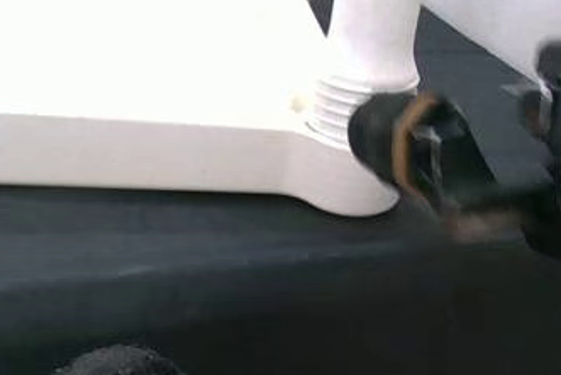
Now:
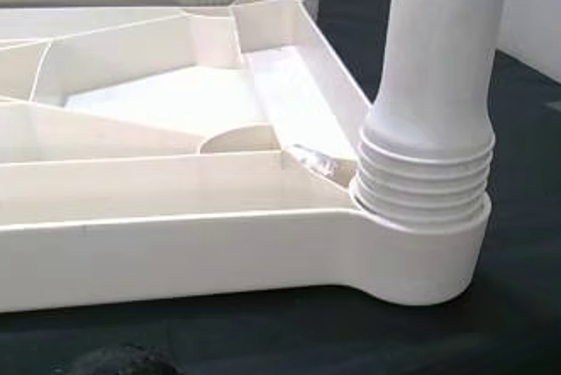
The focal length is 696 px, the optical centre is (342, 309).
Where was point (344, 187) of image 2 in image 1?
[297, 113]
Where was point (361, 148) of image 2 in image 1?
[316, 84]
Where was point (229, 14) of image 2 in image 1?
out of view
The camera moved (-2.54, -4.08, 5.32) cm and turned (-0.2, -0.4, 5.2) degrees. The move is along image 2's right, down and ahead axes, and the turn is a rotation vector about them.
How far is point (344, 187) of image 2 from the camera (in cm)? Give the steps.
Same point in image 1: (297, 113)
Lens distortion: small
Without the rotation = (297, 113) rotated by (0.2, 0.4, -5.2) degrees = (284, 115)
Parallax in y = 115 - 187 = -72 px
Pixels from centre = 115 - 309 = -194 px
Depth = (focal length · move down - pixels from centre · move ahead) / parallax = (696 · (-4.08) - (-194) · 5.32) / (-72) = (-2839.68 - (-1032.08)) / (-72) = -1807.6 / (-72) = 25.1 cm
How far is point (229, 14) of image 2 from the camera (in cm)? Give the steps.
Same point in image 1: out of view, so can't triangulate
Depth by eye ≈ 43.0 cm
